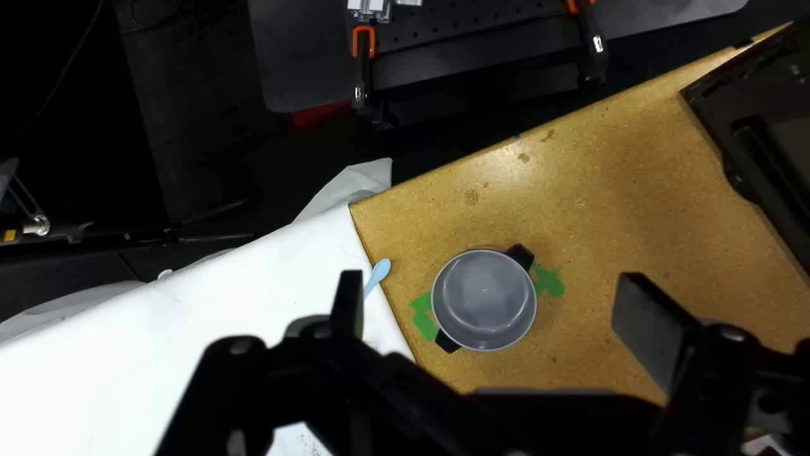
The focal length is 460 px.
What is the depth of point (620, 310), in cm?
15.6
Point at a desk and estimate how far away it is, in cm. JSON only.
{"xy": [633, 178], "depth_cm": 56.4}
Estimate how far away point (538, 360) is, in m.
0.61
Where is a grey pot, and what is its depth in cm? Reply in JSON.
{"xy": [481, 297], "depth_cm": 61.3}
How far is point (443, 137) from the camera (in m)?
1.38
